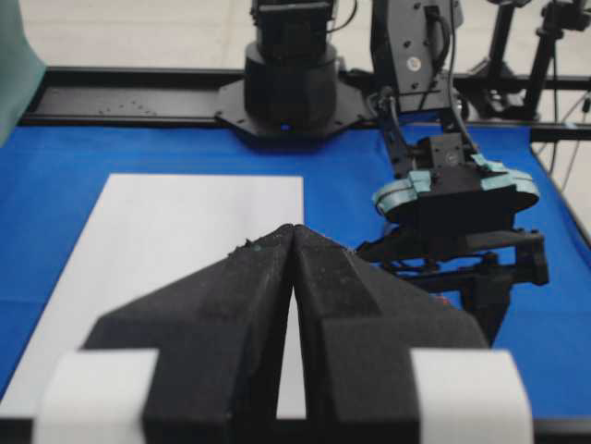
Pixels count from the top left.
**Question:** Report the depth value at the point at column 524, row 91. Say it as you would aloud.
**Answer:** thirty-one inches

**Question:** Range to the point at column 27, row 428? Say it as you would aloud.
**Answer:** two inches

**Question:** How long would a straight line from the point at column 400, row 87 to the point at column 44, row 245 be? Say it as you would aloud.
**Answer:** thirteen inches

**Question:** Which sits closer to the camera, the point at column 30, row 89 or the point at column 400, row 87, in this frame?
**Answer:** the point at column 400, row 87

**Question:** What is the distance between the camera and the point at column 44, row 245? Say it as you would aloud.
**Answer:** twenty-one inches

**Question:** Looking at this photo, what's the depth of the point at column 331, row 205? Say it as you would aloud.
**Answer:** twenty-three inches

